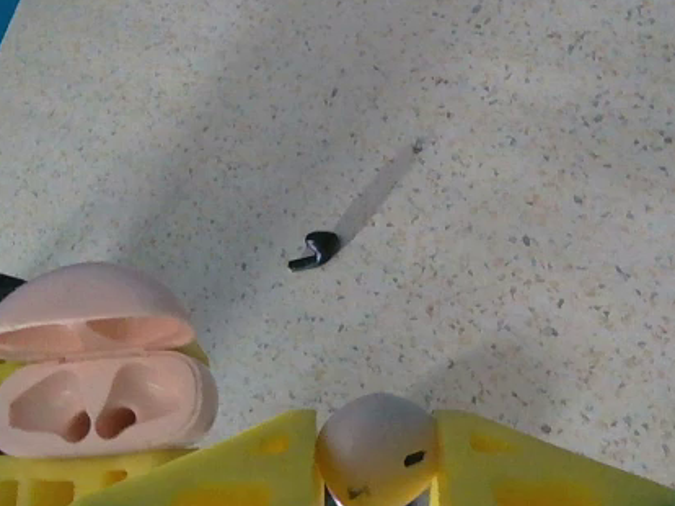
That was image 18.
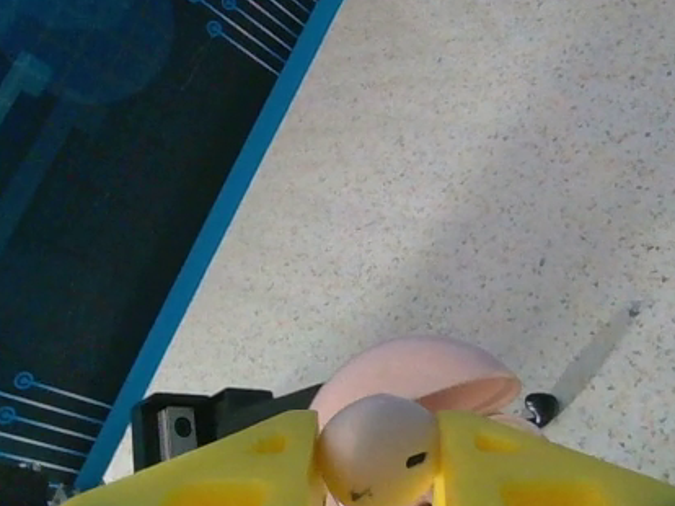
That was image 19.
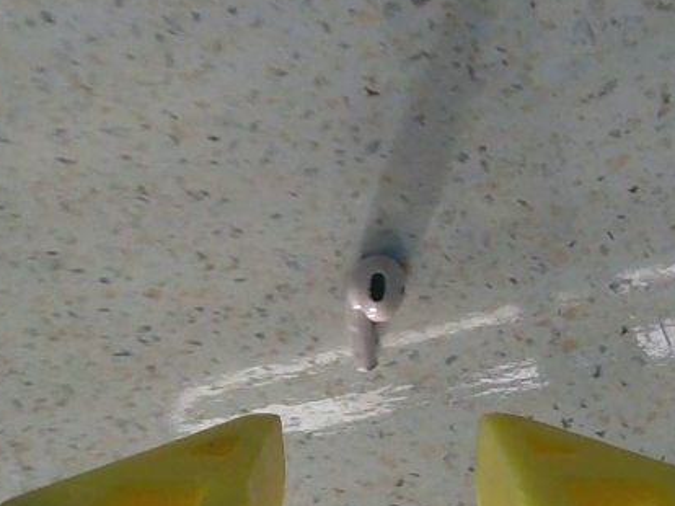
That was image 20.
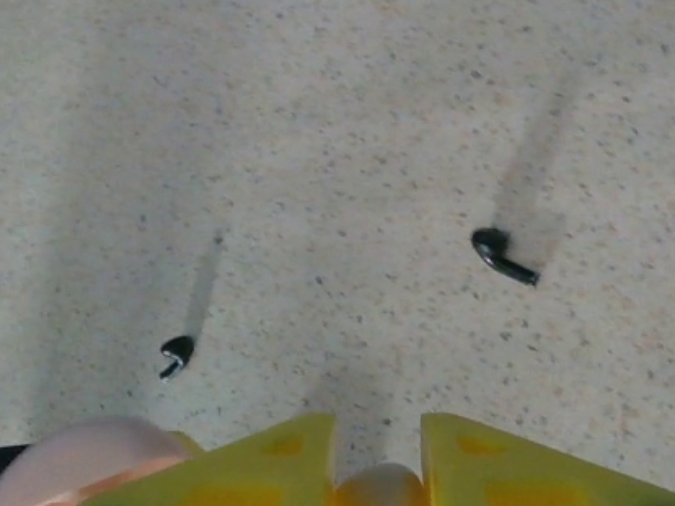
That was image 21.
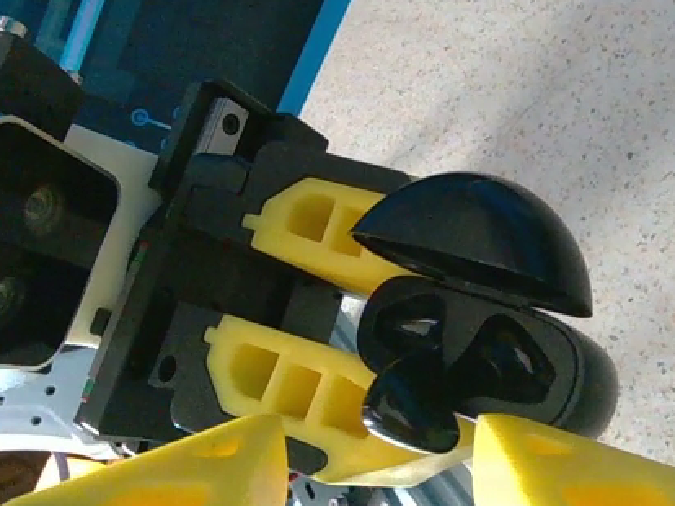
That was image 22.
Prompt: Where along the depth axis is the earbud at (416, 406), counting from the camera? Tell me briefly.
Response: Estimated at 10.6 centimeters.

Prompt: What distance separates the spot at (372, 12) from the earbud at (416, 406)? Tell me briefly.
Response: Straight line: 53.3 centimeters.

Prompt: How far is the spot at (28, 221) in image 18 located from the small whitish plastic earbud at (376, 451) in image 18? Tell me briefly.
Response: My estimate is 46.8 centimeters.

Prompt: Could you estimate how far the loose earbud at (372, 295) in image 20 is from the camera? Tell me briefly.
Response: About 14.8 centimeters from the camera.

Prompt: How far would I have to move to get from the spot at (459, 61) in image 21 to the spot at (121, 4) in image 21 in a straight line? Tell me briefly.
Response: About 24.8 centimeters.

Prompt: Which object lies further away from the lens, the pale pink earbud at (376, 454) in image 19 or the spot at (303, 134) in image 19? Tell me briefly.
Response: The spot at (303, 134) in image 19, I'd say.

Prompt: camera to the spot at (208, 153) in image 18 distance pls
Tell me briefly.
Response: About 38.6 centimeters from the camera.

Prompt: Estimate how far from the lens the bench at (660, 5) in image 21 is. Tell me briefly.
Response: Maybe 23.3 centimeters.

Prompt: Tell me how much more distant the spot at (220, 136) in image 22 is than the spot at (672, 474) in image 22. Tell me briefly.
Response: Looks like 10.5 centimeters.

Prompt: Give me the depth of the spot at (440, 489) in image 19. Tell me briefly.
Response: Estimated at 8.2 centimeters.

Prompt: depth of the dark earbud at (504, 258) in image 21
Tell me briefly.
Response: Estimated at 26.4 centimeters.

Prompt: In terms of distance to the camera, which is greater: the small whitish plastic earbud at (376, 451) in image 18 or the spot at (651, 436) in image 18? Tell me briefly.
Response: Probably the spot at (651, 436) in image 18.

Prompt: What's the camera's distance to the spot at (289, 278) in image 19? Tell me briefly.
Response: Roughly 55.4 centimeters.

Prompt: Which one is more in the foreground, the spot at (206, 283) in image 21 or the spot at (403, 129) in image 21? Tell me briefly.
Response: The spot at (403, 129) in image 21 sits closer.

